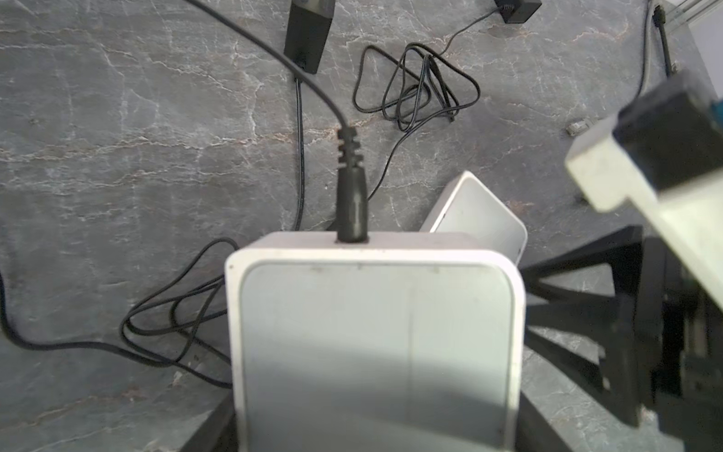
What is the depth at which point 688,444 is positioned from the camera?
0.427 ft

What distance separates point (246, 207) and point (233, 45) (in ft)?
0.367

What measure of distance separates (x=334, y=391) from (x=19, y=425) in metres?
0.156

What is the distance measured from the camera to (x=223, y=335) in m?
0.168

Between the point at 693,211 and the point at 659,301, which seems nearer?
the point at 693,211

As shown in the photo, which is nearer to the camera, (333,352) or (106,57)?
(333,352)

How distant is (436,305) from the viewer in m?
0.071

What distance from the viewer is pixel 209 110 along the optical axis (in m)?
0.197

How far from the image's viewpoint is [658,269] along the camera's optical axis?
0.150 metres

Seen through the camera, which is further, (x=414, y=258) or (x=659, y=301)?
(x=659, y=301)

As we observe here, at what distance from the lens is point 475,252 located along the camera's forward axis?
7.1cm

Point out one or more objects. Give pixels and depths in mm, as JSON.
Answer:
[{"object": "white switch", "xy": [373, 356], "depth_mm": 73}, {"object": "black plug", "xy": [352, 200], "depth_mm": 78}]

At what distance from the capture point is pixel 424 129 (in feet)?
0.844

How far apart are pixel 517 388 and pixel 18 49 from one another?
0.897ft

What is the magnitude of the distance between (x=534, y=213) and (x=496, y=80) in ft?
0.432

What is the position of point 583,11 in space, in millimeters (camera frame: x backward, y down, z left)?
(-418, -277, -307)

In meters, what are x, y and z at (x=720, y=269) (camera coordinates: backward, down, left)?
(-0.115, 0.016, -0.136)

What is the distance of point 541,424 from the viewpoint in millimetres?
74
